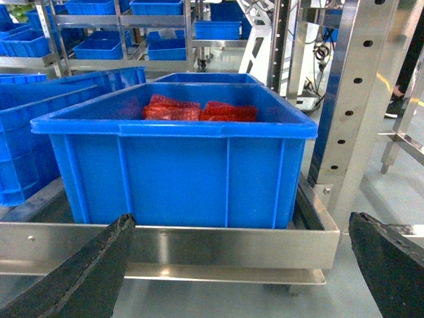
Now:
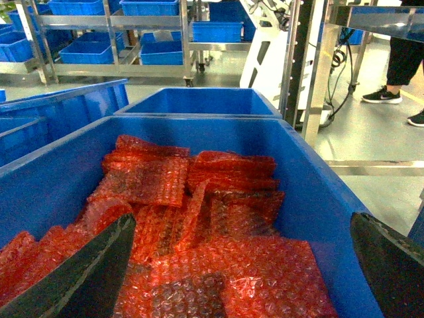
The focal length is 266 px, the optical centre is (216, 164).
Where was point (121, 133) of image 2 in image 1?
[154, 93]
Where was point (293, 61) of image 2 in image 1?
[276, 49]
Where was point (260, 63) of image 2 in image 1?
[254, 57]
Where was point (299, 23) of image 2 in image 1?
[279, 20]
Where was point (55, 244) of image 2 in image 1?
hidden
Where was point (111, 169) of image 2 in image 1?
[149, 114]
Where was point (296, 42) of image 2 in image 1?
[278, 35]
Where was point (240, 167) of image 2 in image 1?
[234, 112]
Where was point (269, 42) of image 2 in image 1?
[262, 38]
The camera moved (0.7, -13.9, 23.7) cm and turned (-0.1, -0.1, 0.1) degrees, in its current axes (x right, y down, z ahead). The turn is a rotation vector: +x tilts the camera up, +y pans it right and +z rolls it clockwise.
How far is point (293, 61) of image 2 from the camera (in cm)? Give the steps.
In image 1: (276, 49)
Lens distortion: small
Without the rotation = (276, 49) rotated by (0.1, 0.1, -0.1) degrees = (276, 48)
Disparity in x = 276 - 293 = -17 px
Pixels from centre = 276 - 216 = 60 px
Depth = (focal length × move right - pixels from centre × move ahead) / disparity = (266 × 0.7 - 60 × 23.7) / (-17) = (186.2 - 1422) / (-17) = -1235.8 / (-17) = 72.7 cm
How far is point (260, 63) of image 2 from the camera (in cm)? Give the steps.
In image 1: (254, 57)
Lens distortion: small
Without the rotation = (254, 57) rotated by (0.1, 0.1, -0.1) degrees = (254, 56)
Disparity in y = 56 - 63 = -7 px, too small to triangulate
Depth by eye ≈ 151.1 cm
